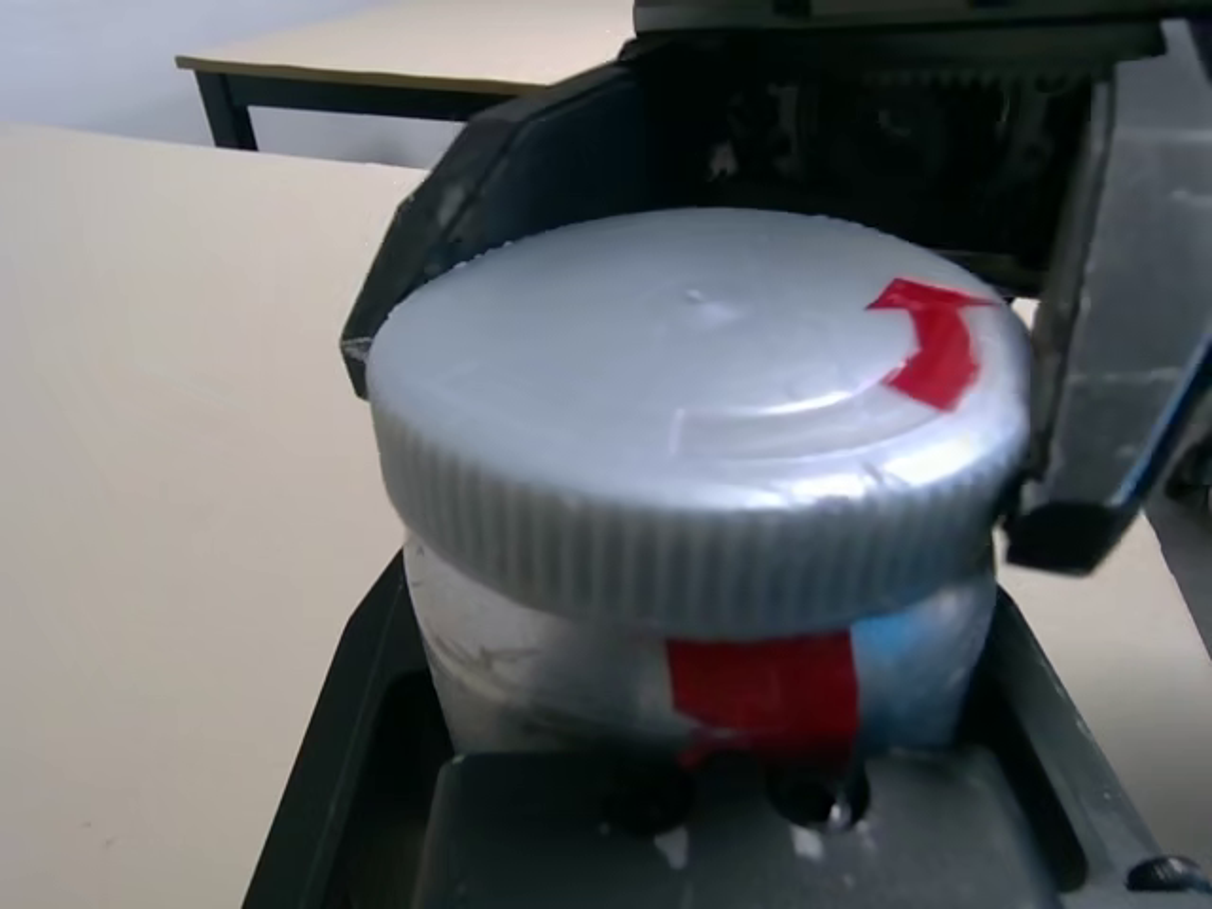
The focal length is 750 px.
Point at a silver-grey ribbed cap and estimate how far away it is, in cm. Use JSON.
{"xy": [733, 425], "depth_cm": 5.8}
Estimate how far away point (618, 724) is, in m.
0.064
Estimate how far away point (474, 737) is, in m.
0.074
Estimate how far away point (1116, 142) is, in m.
0.073
